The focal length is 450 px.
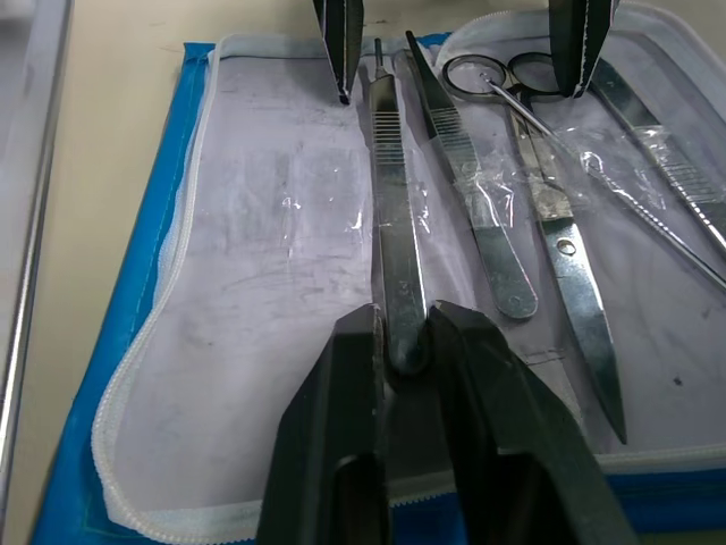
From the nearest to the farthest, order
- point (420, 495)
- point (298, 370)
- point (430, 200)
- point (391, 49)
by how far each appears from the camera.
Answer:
1. point (420, 495)
2. point (298, 370)
3. point (430, 200)
4. point (391, 49)

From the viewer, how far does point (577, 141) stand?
0.439 feet

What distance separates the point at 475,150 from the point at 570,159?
2.7 cm

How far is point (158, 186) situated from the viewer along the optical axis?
0.432ft

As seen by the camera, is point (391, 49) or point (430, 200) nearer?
point (430, 200)

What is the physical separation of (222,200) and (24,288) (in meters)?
0.058

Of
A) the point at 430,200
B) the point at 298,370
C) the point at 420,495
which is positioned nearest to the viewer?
the point at 420,495

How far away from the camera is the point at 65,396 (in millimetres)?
107

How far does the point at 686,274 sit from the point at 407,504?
86 millimetres

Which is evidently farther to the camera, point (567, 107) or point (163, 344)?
point (567, 107)

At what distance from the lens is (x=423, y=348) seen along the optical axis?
0.313ft

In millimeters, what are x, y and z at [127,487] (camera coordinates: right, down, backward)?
(-47, 42, -86)

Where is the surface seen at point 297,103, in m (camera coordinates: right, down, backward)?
(-0.023, -0.057, -0.153)

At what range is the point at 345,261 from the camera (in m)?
0.117

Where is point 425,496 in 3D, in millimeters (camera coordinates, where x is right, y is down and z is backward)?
(11, 41, -80)

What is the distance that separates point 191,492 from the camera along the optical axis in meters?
0.086

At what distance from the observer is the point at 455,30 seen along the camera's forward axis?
0.594 ft

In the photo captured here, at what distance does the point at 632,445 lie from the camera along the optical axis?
0.088 meters

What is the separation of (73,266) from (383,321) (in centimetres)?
9.6

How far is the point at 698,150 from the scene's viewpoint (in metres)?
0.128

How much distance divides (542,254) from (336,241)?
5.4 centimetres

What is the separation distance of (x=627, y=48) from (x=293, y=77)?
121 mm

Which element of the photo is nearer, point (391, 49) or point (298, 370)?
point (298, 370)
